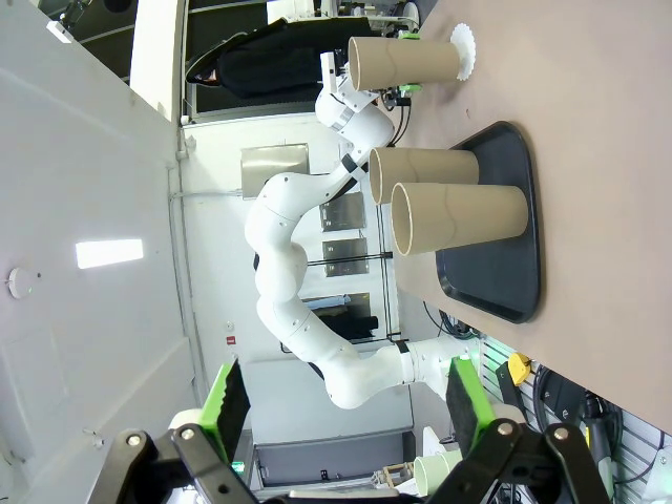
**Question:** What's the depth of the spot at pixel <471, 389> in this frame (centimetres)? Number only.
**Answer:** 11.4

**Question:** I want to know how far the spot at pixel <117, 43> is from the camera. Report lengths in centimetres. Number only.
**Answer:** 380.4

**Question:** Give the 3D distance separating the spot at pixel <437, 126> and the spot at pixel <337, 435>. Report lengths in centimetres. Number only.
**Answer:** 447.0

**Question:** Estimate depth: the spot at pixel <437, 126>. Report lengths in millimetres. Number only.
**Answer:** 685

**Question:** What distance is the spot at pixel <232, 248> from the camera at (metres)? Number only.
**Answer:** 4.556

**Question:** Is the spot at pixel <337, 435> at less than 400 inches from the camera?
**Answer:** yes

